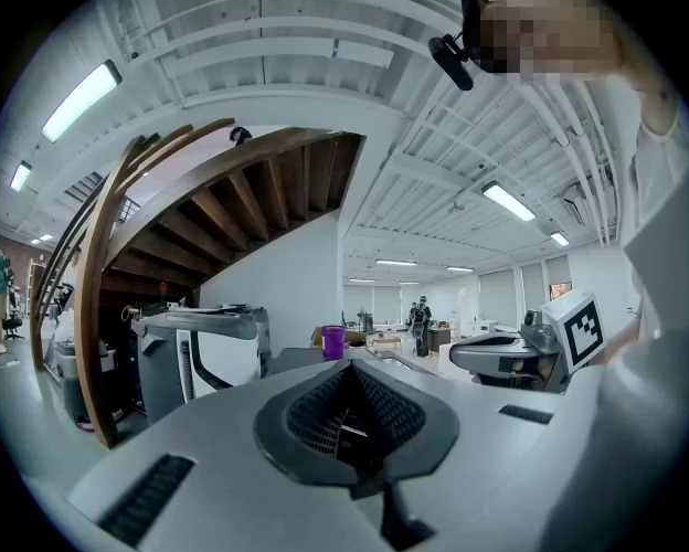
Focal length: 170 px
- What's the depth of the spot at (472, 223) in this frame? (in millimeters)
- 2522mm.
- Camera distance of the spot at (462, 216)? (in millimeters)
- 2367mm.
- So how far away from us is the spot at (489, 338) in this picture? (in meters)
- 0.181m.
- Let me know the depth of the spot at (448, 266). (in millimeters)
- 4786mm.
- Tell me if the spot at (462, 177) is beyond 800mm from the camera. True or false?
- True.
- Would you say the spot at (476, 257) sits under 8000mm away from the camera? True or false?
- True.
